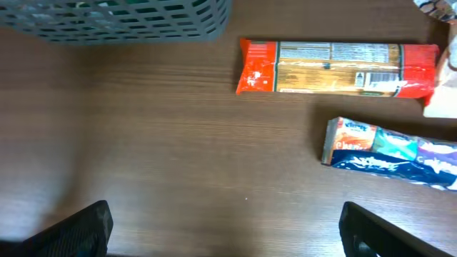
Should the hand be moved left or right to match up with the multicoloured tissue pack at [367, 148]?
1: left
2: right
Answer: 2
Operator question: how far should I jog the arm left/right and up/down to center on the orange pasta packet at [354, 68]?
1: left: 19.1 cm and up: 0.8 cm
2: right: 19.1 cm and up: 0.8 cm
Answer: 2
